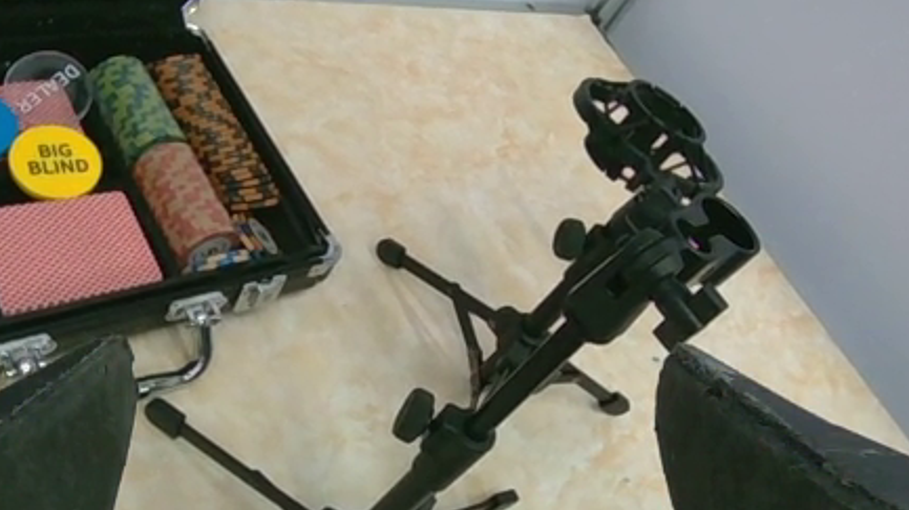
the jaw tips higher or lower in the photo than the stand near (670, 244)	lower
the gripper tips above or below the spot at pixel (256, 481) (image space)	above
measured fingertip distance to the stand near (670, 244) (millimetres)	156
